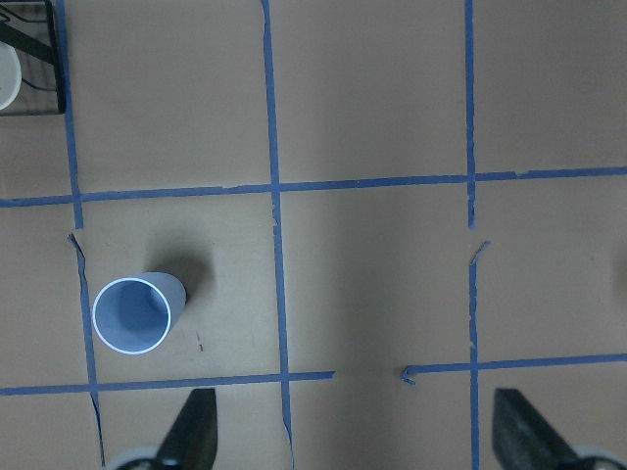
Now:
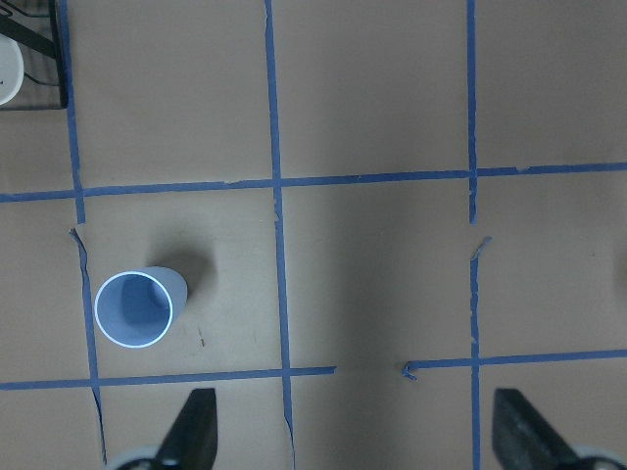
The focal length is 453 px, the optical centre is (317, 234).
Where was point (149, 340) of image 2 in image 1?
[147, 345]
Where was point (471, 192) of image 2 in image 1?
[470, 197]
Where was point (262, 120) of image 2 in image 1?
[260, 125]
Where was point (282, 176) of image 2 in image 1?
[281, 181]
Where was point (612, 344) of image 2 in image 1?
[611, 348]
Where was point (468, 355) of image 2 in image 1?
[467, 360]
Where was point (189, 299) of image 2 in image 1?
[187, 304]
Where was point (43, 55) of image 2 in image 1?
[41, 61]
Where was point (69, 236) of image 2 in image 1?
[67, 241]
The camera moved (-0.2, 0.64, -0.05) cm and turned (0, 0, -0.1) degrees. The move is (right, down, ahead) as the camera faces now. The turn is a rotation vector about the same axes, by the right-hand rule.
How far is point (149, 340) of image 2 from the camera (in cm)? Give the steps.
Same point in image 1: (147, 345)
Lens distortion: small
With the camera's turn undone = (147, 345) rotated by (0, 0, 0.1) degrees = (147, 345)
Parallax in y = 345 - 340 = 5 px, too small to triangulate
Depth by eye ≈ 47.8 cm
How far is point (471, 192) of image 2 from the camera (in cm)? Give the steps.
Same point in image 1: (470, 197)
Lens distortion: small
With the camera's turn undone = (470, 197) rotated by (0, 0, 0.1) degrees = (470, 197)
Parallax in y = 197 - 192 = 5 px, too small to triangulate
Depth by eye ≈ 56.1 cm
